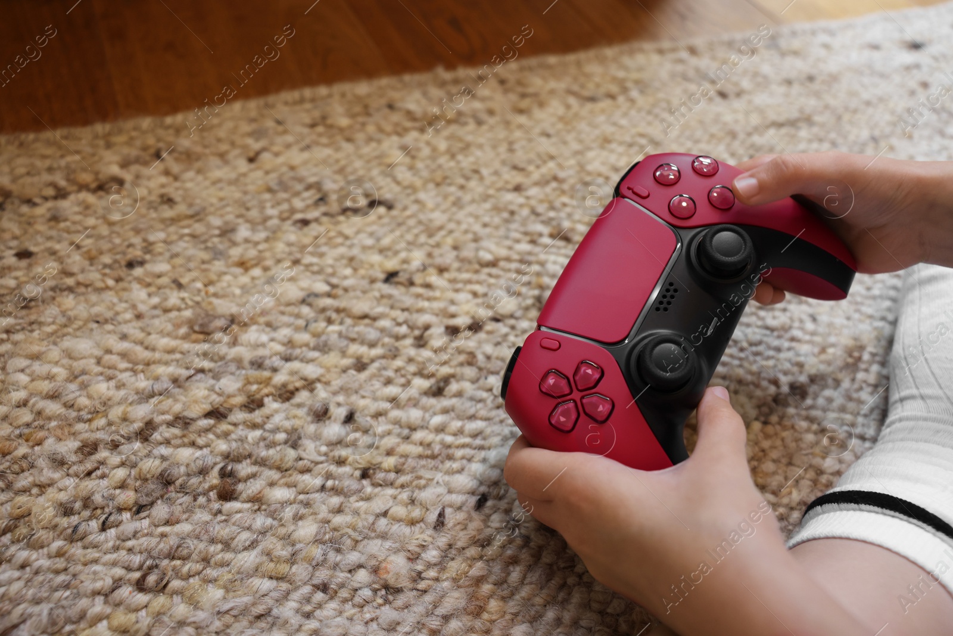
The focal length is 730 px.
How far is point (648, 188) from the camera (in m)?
0.334
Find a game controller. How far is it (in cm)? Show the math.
Location: (657, 308)
Opposite edges: (529, 440), (784, 199)
Span in pixels = sqrt((784 - 529)^2 + (440 - 199)^2) = 351 px
Actual span ≈ 14.9 cm
Distance = focal length * actual span / span in pixels = 730 * 14.9 / 351 = 31.0 cm
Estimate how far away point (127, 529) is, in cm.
31.1
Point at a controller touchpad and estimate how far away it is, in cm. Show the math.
Location: (611, 275)
Opposite edges: (569, 332), (653, 216)
Span in pixels = sqrt((653 - 569)^2 + (332 - 216)^2) = 143 px
Actual span ≈ 6.2 cm
Distance = focal length * actual span / span in pixels = 730 * 6.2 / 143 = 31.7 cm
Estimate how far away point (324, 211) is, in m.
0.400
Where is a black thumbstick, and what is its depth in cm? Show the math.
Location: (665, 364)
Opposite edges: (638, 350), (691, 378)
Span in pixels = sqrt((691 - 638)^2 + (378 - 350)^2) = 60 px
Actual span ≈ 2.4 cm
Distance = focal length * actual span / span in pixels = 730 * 2.4 / 60 = 29.2 cm
